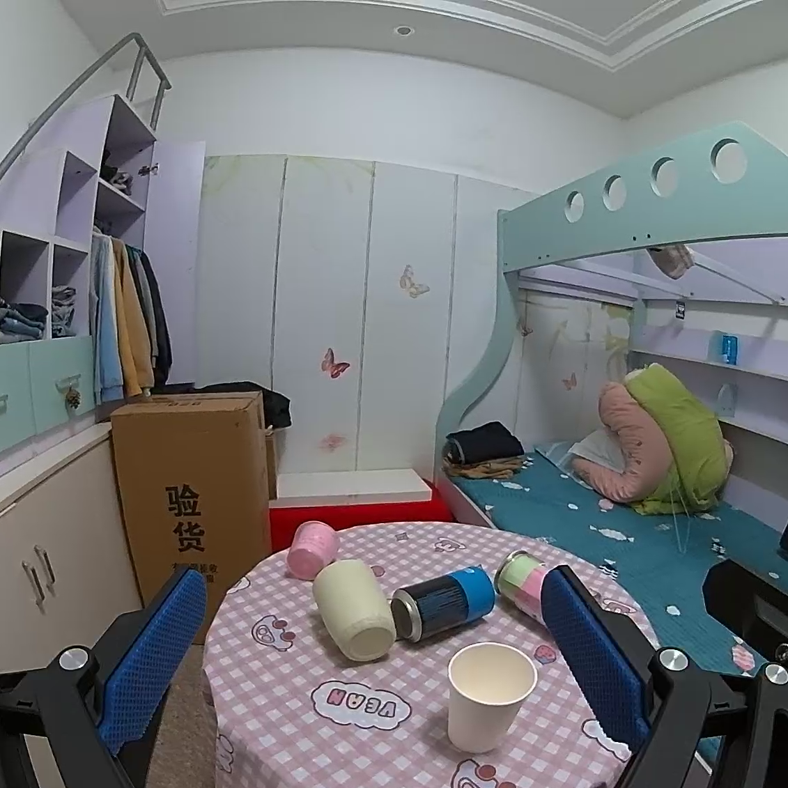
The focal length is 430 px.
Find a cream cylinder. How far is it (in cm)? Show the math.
Position in the image: (351, 602)
Opposite edges: (325, 625), (385, 595)
Apparent size = sqrt((385 - 325)**2 + (625 - 595)**2) = 67 px
Real size ~ 7.1 cm
Distance = focal length * real size / apparent size = 430 * 7.1 / 67 = 45.6 cm
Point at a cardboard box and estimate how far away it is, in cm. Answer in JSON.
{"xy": [189, 457], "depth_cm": 113.9}
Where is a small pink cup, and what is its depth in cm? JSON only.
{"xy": [312, 552], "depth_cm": 56.7}
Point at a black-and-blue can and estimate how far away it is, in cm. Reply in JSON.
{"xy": [428, 608], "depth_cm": 43.9}
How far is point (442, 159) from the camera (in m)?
1.69
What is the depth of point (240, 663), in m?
0.41
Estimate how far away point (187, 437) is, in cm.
112.0
